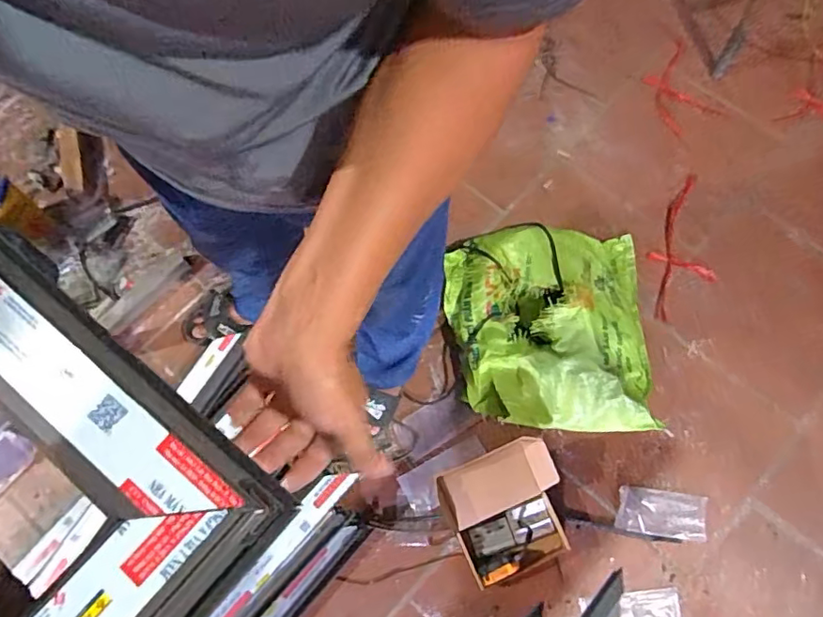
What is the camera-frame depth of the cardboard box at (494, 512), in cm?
113.4
